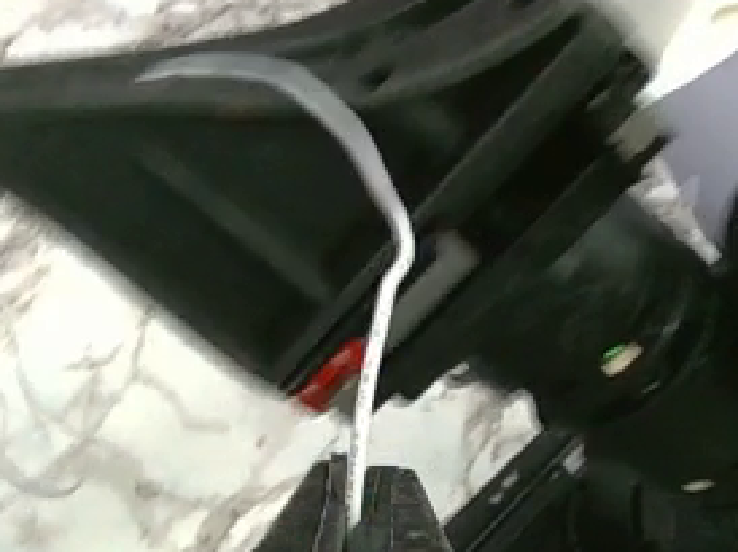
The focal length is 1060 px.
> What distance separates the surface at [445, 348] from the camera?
216 millimeters
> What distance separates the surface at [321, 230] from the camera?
219 millimeters
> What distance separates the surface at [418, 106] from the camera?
203 millimeters
